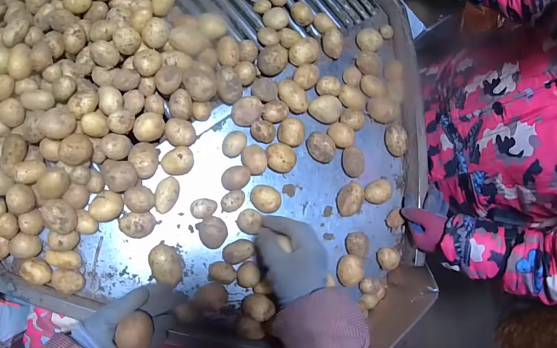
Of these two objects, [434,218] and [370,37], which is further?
[370,37]

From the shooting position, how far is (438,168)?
2.135 ft

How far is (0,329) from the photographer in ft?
1.212

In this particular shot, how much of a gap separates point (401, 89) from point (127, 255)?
1.975 ft

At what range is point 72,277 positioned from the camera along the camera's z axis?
42.8cm

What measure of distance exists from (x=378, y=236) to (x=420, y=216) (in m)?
0.102

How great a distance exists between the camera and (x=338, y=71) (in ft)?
2.146

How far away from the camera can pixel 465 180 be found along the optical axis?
1.906 feet

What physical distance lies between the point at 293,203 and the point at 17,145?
0.471 metres

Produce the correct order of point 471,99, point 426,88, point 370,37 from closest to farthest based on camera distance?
point 471,99, point 370,37, point 426,88

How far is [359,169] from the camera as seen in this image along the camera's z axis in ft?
1.992

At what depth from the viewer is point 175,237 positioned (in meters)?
0.512

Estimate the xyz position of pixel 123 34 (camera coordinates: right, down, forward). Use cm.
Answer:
(-23.4, -22.8, 45.8)

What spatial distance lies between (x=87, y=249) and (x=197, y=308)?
0.203m

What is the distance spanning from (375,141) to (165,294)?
0.476m

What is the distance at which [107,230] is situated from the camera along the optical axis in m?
0.478

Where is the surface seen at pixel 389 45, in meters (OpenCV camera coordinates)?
(0.267, -0.295, 0.710)

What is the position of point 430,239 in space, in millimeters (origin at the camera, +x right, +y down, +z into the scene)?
(275, 108, 545)

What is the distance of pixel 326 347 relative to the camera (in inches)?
14.05

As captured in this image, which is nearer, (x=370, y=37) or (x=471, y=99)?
(x=471, y=99)

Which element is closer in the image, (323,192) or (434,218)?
(434,218)

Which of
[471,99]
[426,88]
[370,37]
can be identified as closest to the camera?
[471,99]

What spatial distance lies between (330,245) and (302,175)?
13.5cm
